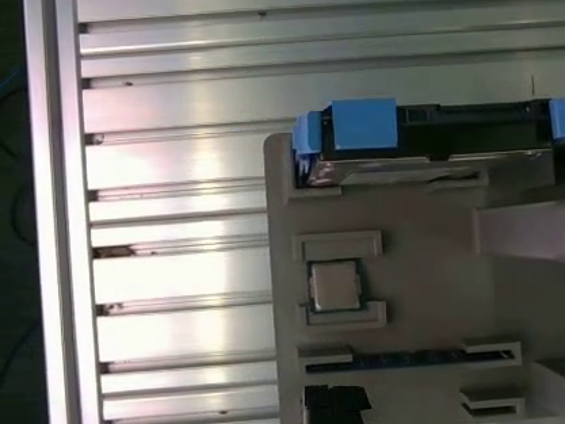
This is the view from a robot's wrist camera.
Relative to the camera, is the small chip at (336,286) farther off than the surface at (7,286)? Return a boolean.

false

i need the depth for the surface at (145,382)
Give it in meters. No need to be exact.

about 0.38 metres

I need to know: is the surface at (523,373) over 0.18 metres from the camera? Return a boolean.

true

Estimate how far from the lens the surface at (30,275) is. Give it in meters. No need to be exact.

about 1.21 metres

Depth of the surface at (63,133) from the viewer (meters)? No need to be exact.

about 0.38 metres

How far is the small chip at (336,286) from the surface at (145,382) (meters)? No need to be exact.

about 0.15 metres

